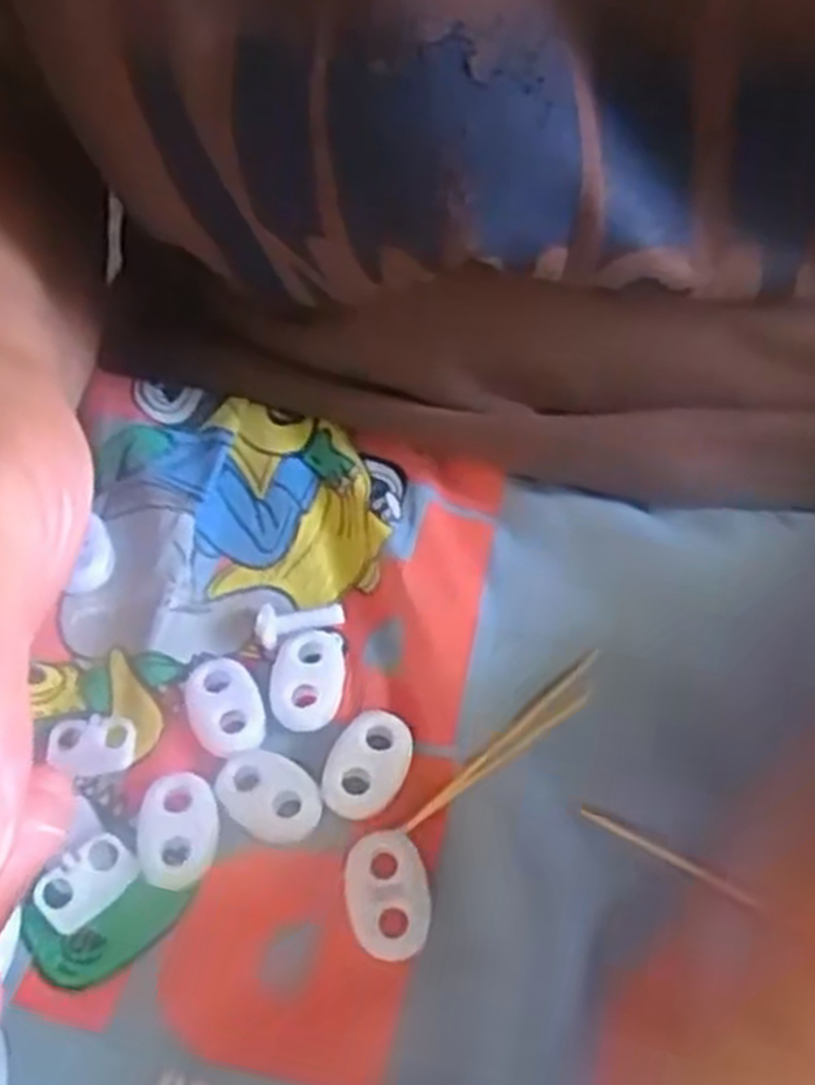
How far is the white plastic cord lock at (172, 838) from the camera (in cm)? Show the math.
Edge pixels: (178, 772), (178, 891)
Actual size ≈ 2.3 cm
Apparent size = 891 − 772 = 119 px
Focal length ≈ 1080 px
Depth = focal length × actual size / apparent size = 1080 × 2.3 / 119 = 20.9 cm
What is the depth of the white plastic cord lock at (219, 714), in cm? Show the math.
Edge pixels: (224, 657), (224, 759)
Actual size ≈ 2.1 cm
Apparent size = 759 − 657 = 102 px
Depth = focal length × actual size / apparent size = 1080 × 2.1 / 102 = 22.2 cm
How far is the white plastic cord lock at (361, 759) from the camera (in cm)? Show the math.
Edge pixels: (393, 714), (341, 818)
Actual size ≈ 2.3 cm
Apparent size = √((393 − 341)² + (818 − 714)²) = 116 px
Depth = focal length × actual size / apparent size = 1080 × 2.3 / 116 = 21.4 cm
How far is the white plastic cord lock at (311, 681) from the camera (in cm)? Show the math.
Edge pixels: (307, 631), (307, 732)
Actual size ≈ 2.1 cm
Apparent size = 732 − 631 = 101 px
Depth = focal length × actual size / apparent size = 1080 × 2.1 / 101 = 22.5 cm
